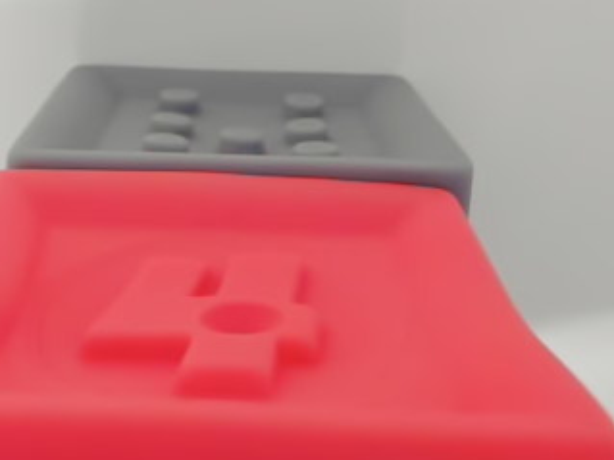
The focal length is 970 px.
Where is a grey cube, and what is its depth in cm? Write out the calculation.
Location: (337, 126)
Endpoints: (44, 107), (454, 143)
Size in pixels = sqrt((454 - 44)^2 + (143 - 107)^2) = 412 px
Physical size: about 5.4 cm
Depth = focal length * physical size / size in pixels = 970 * 5.4 / 412 = 12.7 cm
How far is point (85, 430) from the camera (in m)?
0.065
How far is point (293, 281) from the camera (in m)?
0.087
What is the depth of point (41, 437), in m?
0.065
